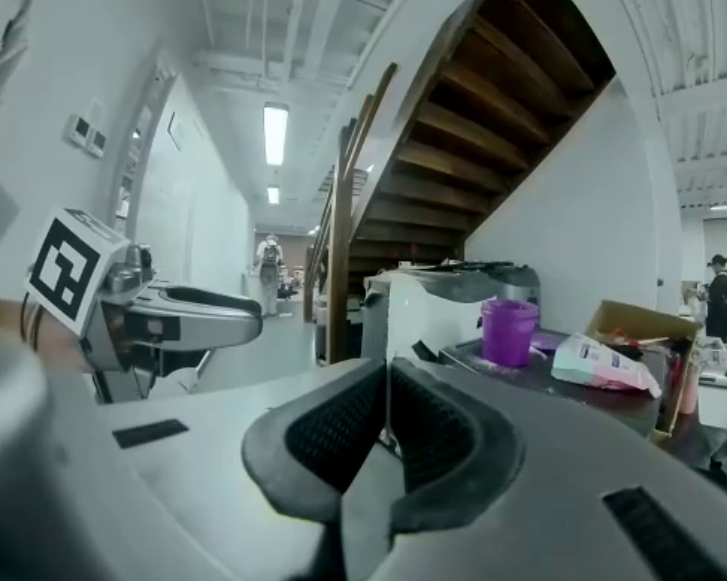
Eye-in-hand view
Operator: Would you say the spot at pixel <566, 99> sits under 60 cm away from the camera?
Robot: no
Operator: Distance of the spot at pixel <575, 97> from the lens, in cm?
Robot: 86.7
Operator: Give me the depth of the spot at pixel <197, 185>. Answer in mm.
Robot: 1652
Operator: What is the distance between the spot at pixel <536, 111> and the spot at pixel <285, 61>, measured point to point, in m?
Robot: 1.771
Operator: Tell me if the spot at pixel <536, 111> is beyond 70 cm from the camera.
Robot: yes
